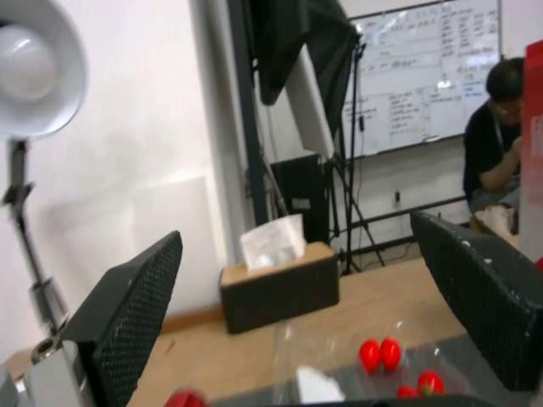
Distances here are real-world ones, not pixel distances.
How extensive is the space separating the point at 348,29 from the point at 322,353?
98.1cm

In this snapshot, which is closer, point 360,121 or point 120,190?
point 120,190

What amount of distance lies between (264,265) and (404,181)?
2.34 meters

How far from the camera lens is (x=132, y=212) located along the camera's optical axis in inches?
21.93

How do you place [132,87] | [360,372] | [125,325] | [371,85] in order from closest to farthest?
1. [125,325]
2. [360,372]
3. [132,87]
4. [371,85]

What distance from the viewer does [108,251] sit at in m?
0.57

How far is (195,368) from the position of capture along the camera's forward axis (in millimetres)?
462

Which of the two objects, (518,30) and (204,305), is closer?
(204,305)

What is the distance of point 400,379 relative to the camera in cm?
35.0

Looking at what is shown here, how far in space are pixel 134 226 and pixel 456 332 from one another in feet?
1.93

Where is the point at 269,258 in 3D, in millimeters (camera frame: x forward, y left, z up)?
(525, 1, -74)

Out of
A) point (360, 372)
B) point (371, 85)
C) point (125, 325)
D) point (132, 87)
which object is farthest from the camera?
point (371, 85)

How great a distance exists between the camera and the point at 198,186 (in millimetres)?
552

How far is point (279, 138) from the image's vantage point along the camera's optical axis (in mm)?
2276

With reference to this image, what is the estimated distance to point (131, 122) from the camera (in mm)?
536

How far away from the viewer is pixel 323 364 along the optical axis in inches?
15.83

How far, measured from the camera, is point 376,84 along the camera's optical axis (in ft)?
7.22

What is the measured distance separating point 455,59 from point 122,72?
254.4 cm

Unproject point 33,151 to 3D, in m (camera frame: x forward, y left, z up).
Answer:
(0.538, 0.470, 0.083)

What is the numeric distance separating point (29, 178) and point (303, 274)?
1.832 feet

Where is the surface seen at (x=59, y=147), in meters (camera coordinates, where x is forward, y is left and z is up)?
(0.537, 0.417, 0.088)

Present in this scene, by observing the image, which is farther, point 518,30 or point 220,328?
point 518,30

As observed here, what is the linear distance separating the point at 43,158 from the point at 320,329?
58.8 cm
